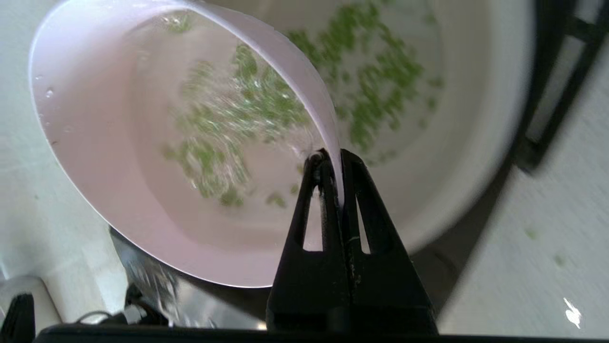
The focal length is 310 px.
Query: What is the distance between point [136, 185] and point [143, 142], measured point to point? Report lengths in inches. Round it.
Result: 1 in
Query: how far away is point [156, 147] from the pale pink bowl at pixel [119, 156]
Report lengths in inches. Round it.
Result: 1 in
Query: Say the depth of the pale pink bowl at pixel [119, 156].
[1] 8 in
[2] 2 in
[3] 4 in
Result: 1
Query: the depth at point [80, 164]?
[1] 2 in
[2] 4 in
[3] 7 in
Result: 3
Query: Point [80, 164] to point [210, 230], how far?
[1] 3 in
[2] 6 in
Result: 1
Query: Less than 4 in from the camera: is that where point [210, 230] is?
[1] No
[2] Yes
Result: 1
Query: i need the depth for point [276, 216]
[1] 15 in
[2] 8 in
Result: 2
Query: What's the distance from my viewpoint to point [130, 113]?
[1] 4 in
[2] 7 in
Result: 2
